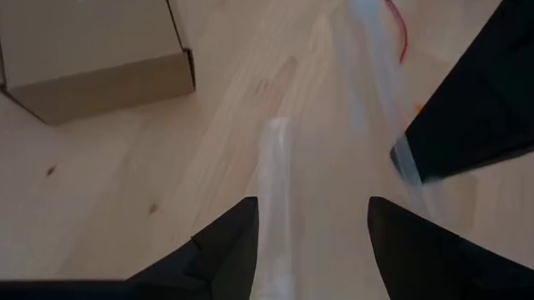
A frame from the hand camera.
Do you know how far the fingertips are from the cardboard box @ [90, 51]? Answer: Right now, the cardboard box @ [90, 51] is 6.5 in from the gripper tips.
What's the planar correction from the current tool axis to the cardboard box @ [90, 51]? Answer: Aligning the claw with the cardboard box @ [90, 51] in the gripper's own frame takes 4.9 in to the left and 1.9 in up.
